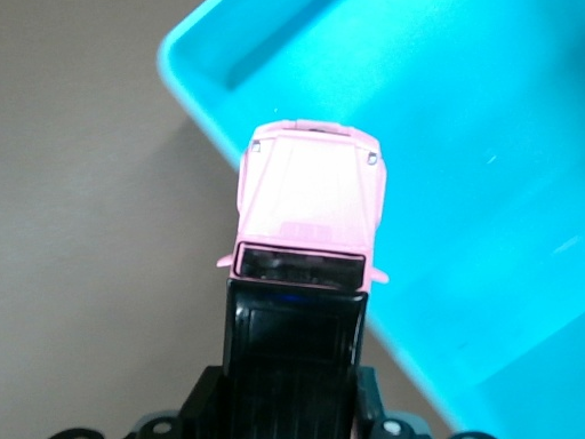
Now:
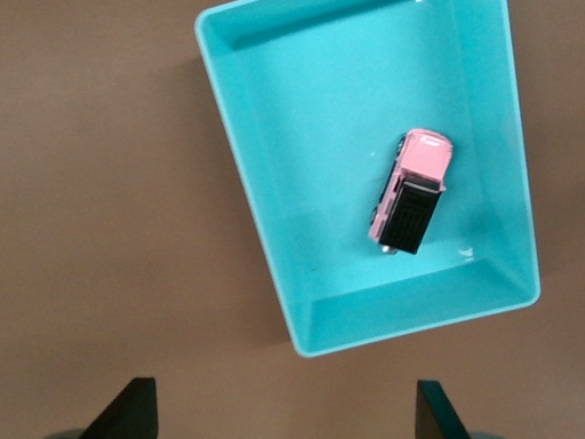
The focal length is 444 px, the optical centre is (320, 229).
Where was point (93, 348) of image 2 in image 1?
out of view
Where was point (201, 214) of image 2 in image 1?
hidden
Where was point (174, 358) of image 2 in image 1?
out of view
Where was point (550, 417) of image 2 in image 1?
out of view
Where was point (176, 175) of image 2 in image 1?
[157, 346]
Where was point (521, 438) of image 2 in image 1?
out of view
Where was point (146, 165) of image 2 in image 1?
[107, 347]
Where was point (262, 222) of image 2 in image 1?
hidden
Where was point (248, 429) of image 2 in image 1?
out of view
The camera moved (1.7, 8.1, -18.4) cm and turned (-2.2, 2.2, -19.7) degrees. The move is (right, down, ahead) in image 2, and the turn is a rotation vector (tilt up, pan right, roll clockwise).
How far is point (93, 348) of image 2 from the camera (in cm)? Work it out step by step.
Match in image 1: out of view, so can't triangulate
Estimated depth ≈ 53.9 cm
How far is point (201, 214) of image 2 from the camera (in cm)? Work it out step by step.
Match in image 1: hidden, so can't triangulate
Estimated depth ≈ 48.7 cm
